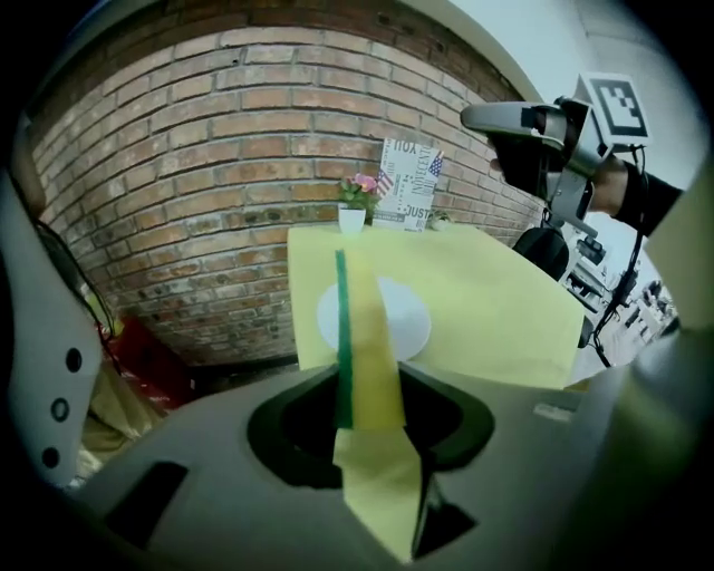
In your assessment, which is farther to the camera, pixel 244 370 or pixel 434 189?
pixel 244 370

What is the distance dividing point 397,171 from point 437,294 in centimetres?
35.5

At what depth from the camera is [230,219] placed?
370mm

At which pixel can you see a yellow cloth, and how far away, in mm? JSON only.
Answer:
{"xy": [366, 374], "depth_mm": 92}

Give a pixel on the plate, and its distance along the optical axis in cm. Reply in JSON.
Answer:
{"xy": [407, 320], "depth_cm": 22.5}

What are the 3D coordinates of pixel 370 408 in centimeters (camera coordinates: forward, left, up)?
(8.4, -0.6, -7.2)

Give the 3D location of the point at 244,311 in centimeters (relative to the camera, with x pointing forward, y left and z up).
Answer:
(56.7, 44.1, -10.5)

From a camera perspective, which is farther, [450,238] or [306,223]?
[450,238]

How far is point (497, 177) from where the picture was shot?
593 millimetres

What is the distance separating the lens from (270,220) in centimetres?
41.8

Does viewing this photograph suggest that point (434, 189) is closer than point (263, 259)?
Yes

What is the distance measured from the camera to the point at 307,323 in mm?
214

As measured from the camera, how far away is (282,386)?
0.211ft

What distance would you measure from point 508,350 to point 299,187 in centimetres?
56.3

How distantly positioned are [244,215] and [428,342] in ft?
1.672

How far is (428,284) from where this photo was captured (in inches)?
12.03

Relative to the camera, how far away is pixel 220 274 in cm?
44.8

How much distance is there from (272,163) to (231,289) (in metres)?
0.418

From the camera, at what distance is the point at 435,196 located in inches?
22.08
